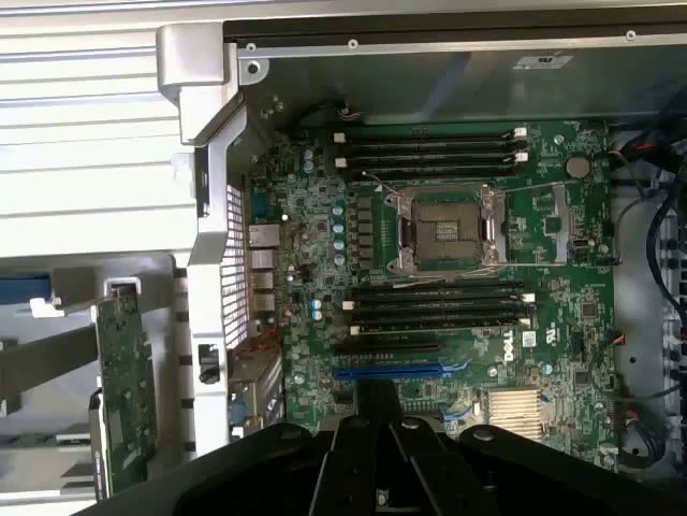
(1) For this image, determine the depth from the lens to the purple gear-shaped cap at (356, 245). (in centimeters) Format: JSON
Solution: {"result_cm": null}
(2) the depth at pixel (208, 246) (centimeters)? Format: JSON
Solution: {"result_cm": 21.5}
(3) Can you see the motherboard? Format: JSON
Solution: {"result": true}
